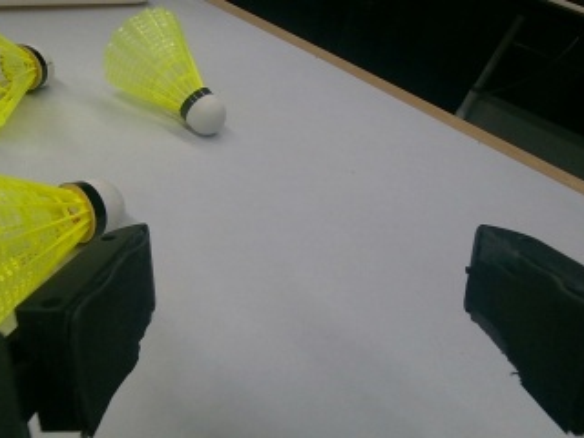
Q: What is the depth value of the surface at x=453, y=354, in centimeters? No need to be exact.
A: approx. 19 cm
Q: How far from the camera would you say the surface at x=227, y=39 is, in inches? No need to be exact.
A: approx. 16 in
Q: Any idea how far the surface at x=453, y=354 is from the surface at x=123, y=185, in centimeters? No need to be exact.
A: approx. 19 cm
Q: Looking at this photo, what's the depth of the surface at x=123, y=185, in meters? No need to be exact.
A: approx. 0.21 m
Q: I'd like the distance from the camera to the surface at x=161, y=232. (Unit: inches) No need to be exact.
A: approx. 8 in
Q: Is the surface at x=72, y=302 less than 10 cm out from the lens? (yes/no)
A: yes
